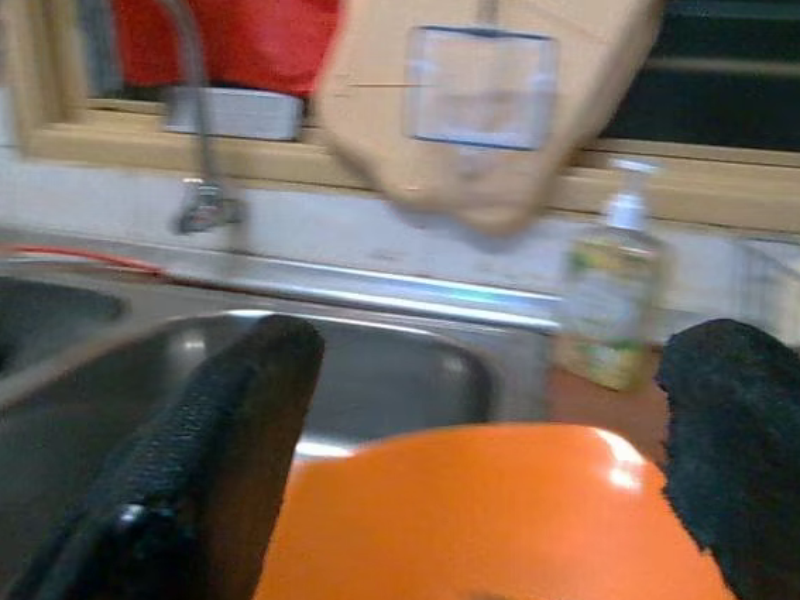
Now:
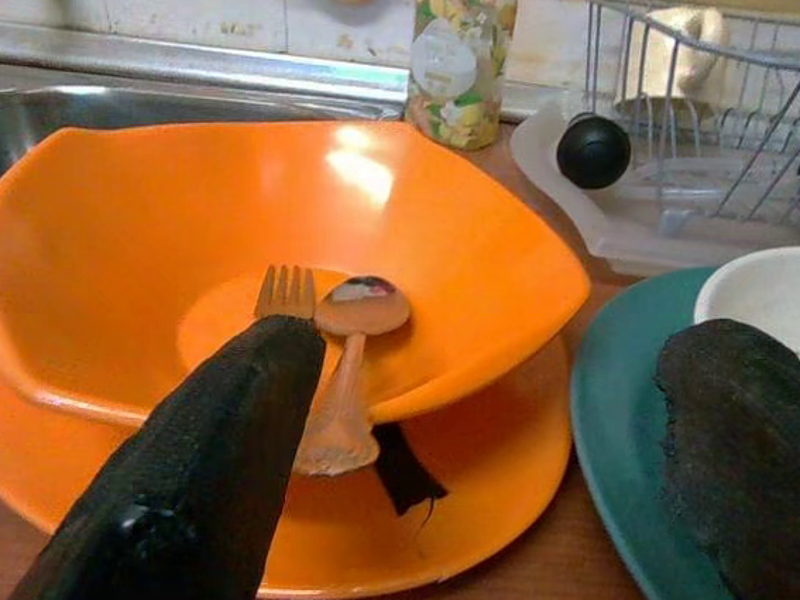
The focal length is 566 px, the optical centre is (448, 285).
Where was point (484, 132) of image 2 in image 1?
[638, 372]
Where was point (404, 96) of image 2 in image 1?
[543, 324]
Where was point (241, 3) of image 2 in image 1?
[392, 234]
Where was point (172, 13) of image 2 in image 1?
[329, 241]
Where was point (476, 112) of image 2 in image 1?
[634, 357]
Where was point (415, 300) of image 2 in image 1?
out of view
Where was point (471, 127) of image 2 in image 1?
[629, 371]
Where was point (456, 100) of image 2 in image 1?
[613, 345]
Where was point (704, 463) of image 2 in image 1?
on the gripper
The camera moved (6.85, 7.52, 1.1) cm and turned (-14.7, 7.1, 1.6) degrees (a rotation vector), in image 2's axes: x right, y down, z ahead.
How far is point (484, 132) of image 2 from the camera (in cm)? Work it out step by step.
Same point in image 1: (638, 372)
Lens distortion: small
Corrected for the turn = (638, 372) rotated by (14.7, -7.1, -1.6) degrees = (562, 221)
Shift in y = 221 - 132 = 89 px
Pixels from centre = 221 - 285 = -64 px
Depth = (focal length * move down - pixels from centre * move ahead) / shift = (566 * 7.52 - (-64) * 1.1) / 89 = (4256.32 - (-70.4)) / 89 = 4326.72 / 89 = 48.6 cm
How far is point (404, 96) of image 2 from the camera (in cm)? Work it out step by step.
Same point in image 1: (543, 324)
Lens distortion: small
Corrected for the turn = (543, 324) rotated by (14.7, -7.1, -1.6) degrees = (472, 176)
Shift in y = 176 - 96 = 80 px
Pixels from centre = 176 - 285 = -109 px
Depth = (focal length * move down - pixels from centre * move ahead) / shift = (566 * 7.52 - (-109) * 1.1) / 80 = (4256.32 - (-119.9)) / 80 = 4376.22 / 80 = 54.7 cm
